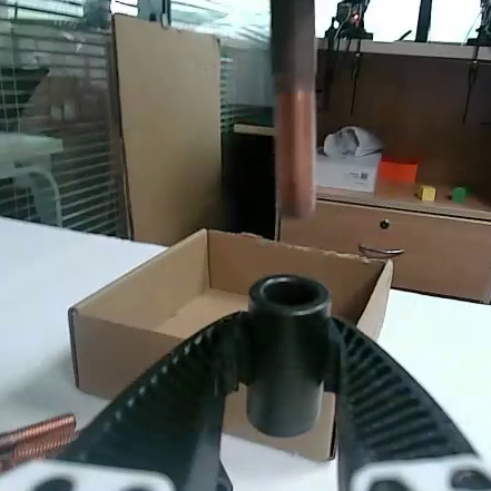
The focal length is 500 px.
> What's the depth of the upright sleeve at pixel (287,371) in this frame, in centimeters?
Roughly 12.2 cm
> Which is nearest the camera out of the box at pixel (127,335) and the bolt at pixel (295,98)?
The bolt
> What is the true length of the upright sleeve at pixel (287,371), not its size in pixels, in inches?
Roughly 1.6 in
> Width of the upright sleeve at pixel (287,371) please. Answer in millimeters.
Roughly 19 mm
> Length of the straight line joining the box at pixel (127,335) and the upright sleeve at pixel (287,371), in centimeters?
Roughly 16.4 cm
